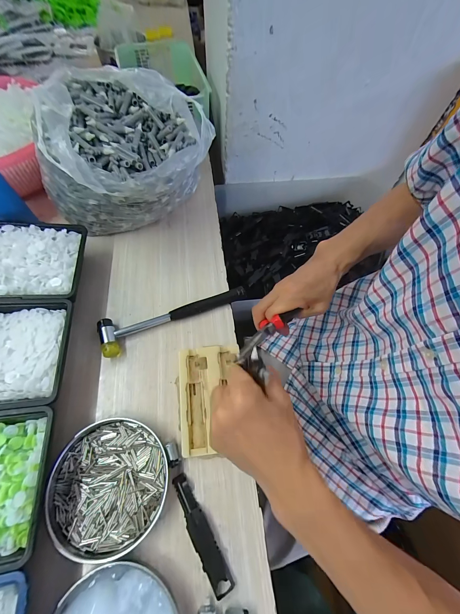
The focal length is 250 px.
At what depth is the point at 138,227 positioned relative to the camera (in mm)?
498

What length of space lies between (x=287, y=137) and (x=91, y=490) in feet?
2.45

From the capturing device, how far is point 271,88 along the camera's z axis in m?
0.51

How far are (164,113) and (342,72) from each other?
0.37m

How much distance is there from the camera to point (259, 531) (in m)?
0.30

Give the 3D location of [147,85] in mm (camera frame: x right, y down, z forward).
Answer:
(-129, -346, 397)

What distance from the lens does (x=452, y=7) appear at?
0.43m

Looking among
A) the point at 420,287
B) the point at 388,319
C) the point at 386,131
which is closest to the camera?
the point at 420,287

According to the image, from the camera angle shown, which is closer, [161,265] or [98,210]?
[98,210]

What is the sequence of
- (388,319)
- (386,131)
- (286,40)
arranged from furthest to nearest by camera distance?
(386,131) > (286,40) > (388,319)

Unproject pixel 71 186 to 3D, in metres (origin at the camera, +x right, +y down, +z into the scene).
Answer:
(-0.241, -0.183, 0.387)

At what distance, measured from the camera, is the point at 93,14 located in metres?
0.97

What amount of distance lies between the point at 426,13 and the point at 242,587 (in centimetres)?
88.0

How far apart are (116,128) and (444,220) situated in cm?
45.3

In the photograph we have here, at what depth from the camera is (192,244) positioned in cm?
50.9

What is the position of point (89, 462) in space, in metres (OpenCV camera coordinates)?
(-0.175, 0.193, 0.316)

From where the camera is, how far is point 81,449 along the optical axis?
32.0 cm

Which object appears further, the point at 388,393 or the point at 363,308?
the point at 363,308

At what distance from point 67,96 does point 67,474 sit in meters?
0.53

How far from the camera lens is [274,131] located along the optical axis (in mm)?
578

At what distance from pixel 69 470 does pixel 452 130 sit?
22.17 inches

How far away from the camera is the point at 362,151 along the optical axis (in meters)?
0.65

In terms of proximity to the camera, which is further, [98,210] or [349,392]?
[98,210]
